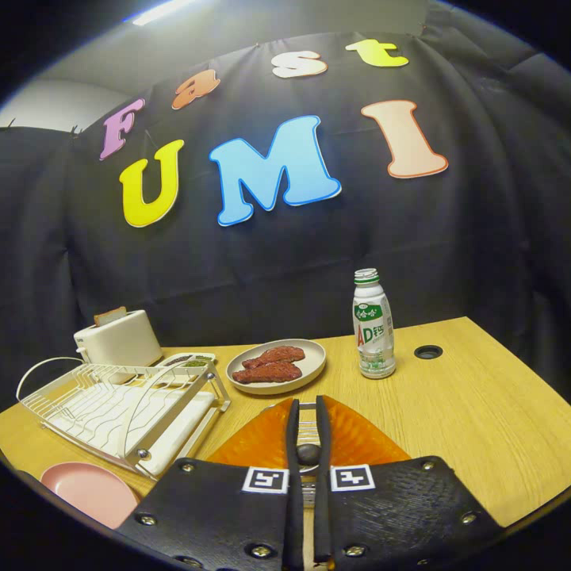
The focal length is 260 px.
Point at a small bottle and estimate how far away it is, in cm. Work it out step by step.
Location: (373, 325)
Edge pixels: (354, 325), (392, 321)
Size in pixels = √((392 - 354)² + (325 - 321)²) = 38 px
Real size ≈ 5.8 cm
Depth = focal length · real size / size in pixels = 260 · 5.8 / 38 = 39.7 cm
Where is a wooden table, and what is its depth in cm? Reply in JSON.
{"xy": [493, 428], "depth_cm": 20.4}
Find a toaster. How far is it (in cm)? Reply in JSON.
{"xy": [119, 337], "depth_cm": 51.2}
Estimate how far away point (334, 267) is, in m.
0.63
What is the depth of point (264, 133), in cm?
58.8
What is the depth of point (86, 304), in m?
0.79
